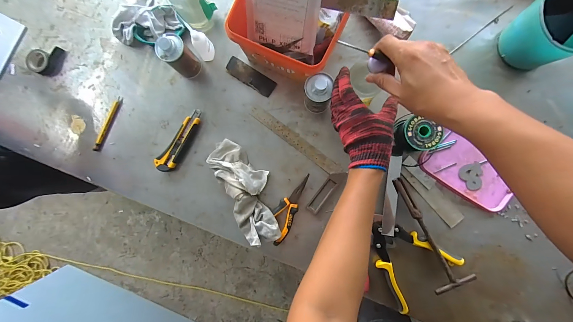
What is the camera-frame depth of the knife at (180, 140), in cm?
53.1
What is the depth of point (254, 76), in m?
0.530
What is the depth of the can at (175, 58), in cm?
49.6
